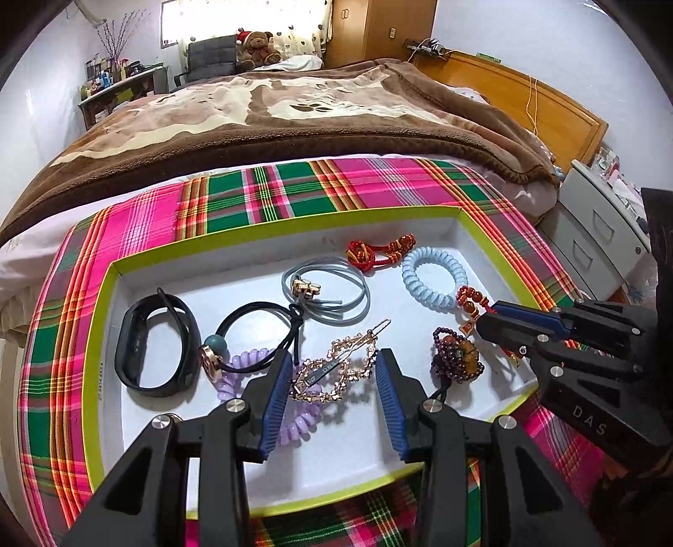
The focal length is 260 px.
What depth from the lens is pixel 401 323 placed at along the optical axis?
0.522ft

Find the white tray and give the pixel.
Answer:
[105, 320]

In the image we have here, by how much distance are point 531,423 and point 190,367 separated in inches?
8.58

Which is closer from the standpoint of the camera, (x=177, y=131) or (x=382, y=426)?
(x=382, y=426)

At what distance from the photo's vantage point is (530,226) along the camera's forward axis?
10.01 inches

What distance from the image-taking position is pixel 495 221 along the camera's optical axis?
0.247m

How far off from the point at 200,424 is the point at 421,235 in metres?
0.195

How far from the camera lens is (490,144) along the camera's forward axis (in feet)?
1.573

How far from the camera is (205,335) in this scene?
0.141 metres

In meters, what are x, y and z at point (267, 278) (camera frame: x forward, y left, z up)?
(0.170, 0.043, 0.008)

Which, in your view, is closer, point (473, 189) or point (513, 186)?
point (473, 189)

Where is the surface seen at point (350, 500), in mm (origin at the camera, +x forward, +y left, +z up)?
(97, -9, -104)

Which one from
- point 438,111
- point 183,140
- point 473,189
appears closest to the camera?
point 473,189

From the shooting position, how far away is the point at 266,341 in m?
0.144

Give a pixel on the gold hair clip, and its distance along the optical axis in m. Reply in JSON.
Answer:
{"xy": [337, 370], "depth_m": 0.126}

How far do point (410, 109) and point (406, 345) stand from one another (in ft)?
3.221

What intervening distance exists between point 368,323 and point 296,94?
997 mm

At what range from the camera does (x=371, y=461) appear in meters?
0.108

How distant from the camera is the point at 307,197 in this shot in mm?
232

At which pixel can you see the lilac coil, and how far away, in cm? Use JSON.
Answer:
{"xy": [298, 419], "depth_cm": 11.3}
